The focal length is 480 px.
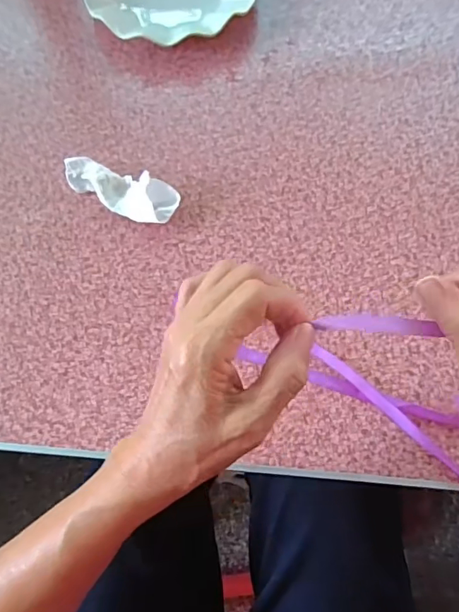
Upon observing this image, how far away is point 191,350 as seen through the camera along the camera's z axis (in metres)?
0.23

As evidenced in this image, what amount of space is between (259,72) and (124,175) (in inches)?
7.07

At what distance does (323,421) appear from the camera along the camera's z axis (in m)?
0.37

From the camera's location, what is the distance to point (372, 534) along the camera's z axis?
421 millimetres

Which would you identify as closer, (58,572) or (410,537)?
(58,572)

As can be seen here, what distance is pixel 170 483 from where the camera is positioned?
0.808ft

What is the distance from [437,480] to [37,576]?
0.904 feet

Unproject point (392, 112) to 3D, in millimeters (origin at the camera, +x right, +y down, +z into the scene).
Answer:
(158, -186, 480)

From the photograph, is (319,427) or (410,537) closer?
(319,427)

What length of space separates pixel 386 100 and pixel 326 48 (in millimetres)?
87

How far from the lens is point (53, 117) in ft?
1.58

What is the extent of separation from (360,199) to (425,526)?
2.790 ft

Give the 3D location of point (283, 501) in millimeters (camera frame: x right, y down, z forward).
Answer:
(50, 181, 436)

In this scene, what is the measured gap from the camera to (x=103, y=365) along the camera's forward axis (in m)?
0.39

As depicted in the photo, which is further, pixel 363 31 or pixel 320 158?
pixel 363 31

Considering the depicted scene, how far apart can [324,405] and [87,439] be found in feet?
0.61

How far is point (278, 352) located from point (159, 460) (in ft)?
0.27

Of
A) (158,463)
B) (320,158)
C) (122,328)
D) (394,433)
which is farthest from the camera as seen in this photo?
(320,158)

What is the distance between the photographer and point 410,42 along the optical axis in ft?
1.68

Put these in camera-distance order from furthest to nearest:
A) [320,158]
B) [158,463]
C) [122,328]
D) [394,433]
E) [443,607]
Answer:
[443,607]
[320,158]
[122,328]
[394,433]
[158,463]

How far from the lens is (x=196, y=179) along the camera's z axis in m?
0.45

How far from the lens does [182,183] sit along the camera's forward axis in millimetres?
453

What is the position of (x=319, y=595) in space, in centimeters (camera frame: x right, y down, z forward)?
(8.0, 25.6, 41.2)
